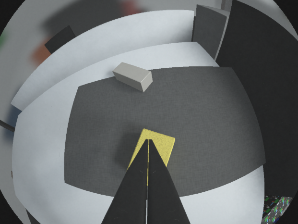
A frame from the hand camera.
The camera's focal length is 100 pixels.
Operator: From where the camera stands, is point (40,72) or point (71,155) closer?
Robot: point (71,155)
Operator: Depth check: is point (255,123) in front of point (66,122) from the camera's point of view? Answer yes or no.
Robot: yes
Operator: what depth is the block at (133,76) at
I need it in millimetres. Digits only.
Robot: 272
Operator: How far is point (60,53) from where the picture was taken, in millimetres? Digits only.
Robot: 345
